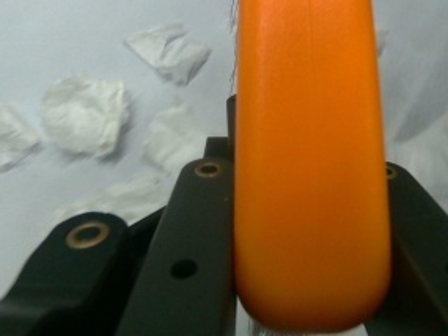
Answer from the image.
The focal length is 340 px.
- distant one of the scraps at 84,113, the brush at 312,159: the scraps
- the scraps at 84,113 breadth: 1.9 in
